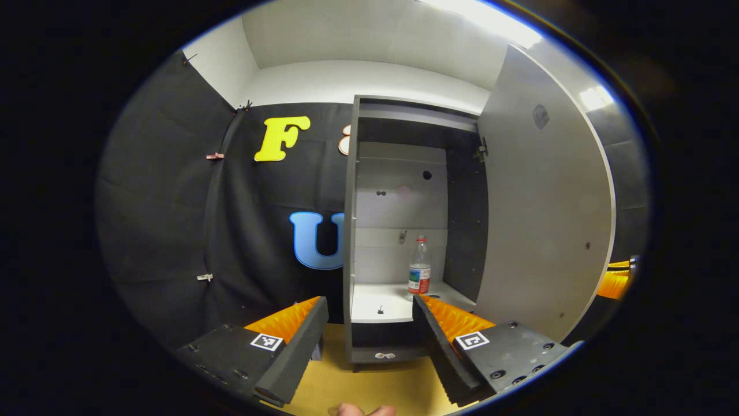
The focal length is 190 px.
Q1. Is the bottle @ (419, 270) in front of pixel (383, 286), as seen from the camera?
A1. Yes

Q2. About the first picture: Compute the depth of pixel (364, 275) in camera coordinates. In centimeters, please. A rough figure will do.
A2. The camera is 69 cm from pixel (364, 275).

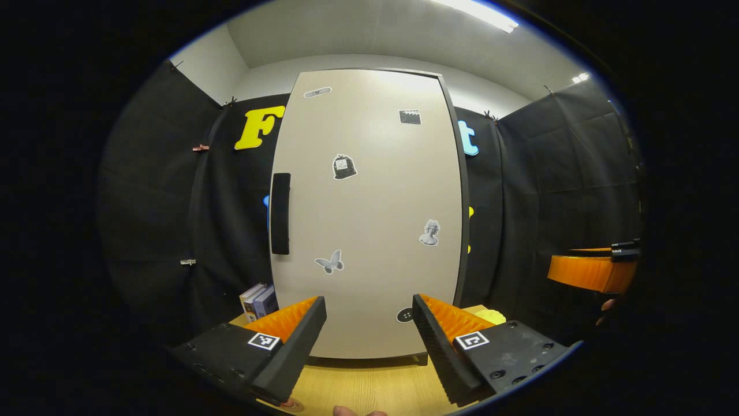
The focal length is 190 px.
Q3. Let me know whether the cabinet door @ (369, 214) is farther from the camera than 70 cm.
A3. No

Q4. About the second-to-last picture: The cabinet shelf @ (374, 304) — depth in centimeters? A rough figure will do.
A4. Close to 48 cm.

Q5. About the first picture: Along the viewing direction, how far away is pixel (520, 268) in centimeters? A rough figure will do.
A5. Estimated at 28 cm.

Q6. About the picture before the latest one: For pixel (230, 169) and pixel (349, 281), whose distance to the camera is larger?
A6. Pixel (230, 169) is farther.

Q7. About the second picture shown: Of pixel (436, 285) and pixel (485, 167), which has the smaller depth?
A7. Pixel (436, 285), by the look of it.

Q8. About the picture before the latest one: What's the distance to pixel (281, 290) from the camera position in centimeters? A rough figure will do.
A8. Roughly 81 cm from the viewpoint.

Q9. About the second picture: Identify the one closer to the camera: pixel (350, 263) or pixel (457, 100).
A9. pixel (350, 263)

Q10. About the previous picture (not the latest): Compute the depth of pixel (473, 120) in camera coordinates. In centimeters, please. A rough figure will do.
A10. Somewhere near 46 cm.

